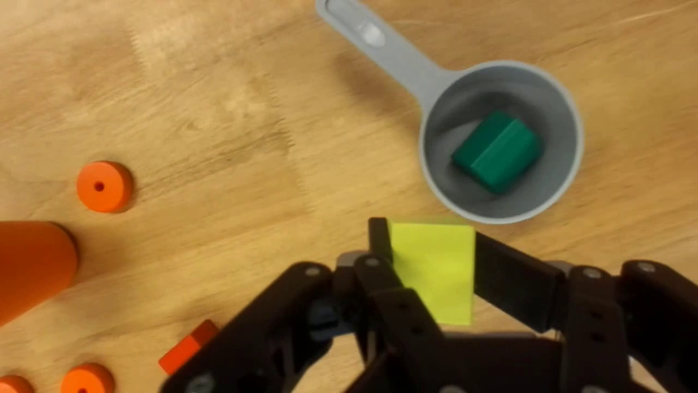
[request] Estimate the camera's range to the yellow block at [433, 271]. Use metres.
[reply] 0.150 metres
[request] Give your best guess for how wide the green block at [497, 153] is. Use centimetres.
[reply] 4.3 centimetres
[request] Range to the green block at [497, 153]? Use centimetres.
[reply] 23.8 centimetres
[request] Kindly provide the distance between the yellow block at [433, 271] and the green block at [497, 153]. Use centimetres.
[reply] 11.8 centimetres
